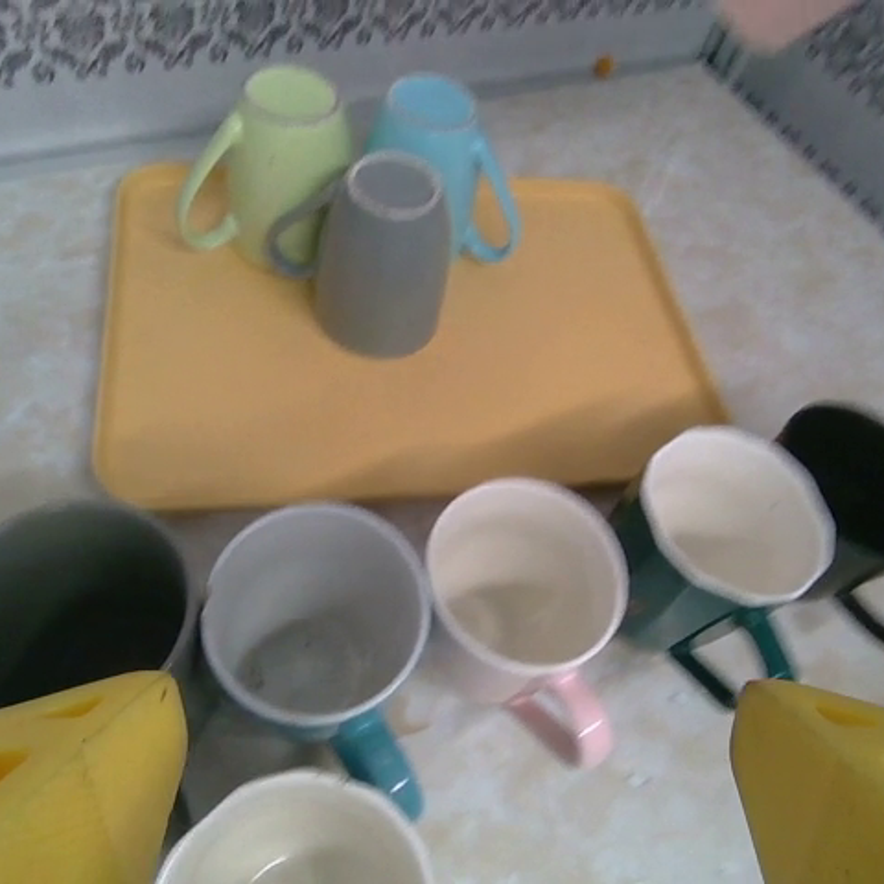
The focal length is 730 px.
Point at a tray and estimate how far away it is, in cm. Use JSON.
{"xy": [562, 369], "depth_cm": 47.9}
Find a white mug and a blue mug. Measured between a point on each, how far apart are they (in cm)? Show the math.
White mug: pixel (525, 562), depth ≈ 33.6 cm
Blue mug: pixel (426, 118), depth ≈ 42.5 cm
Difference in the image plane ≈ 25.1 cm
Depth difference = 42.5 - 33.6 = 8.9 cm
Distance = √(difference in the image plane² + depth difference²) = √(25.1² + 8.9²) = 26.6 cm
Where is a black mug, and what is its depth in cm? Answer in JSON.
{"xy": [881, 488], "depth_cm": 37.8}
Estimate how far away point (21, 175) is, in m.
0.492
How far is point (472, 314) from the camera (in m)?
0.490
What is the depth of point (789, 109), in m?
0.755
